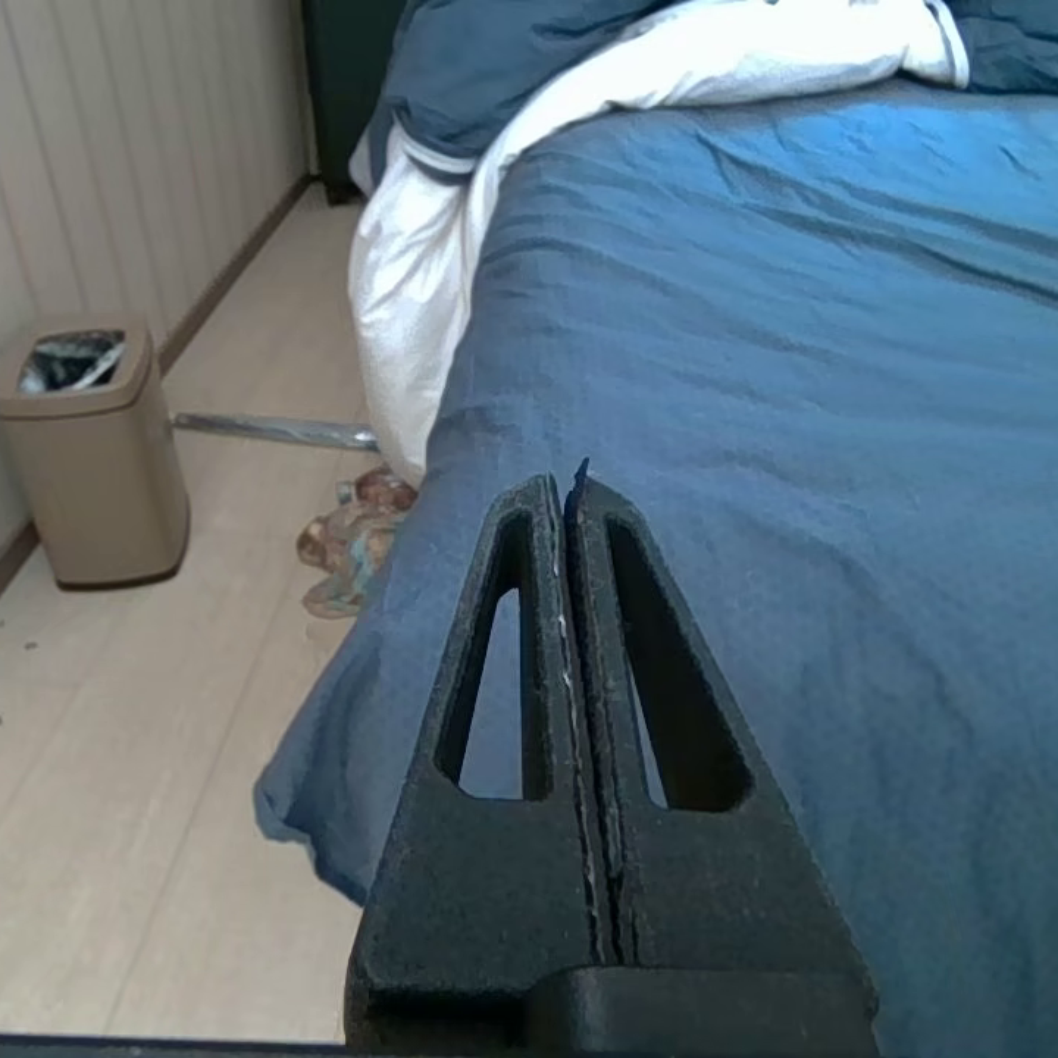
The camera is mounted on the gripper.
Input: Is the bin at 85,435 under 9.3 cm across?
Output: no
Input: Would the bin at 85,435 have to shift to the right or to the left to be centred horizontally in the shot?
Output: right
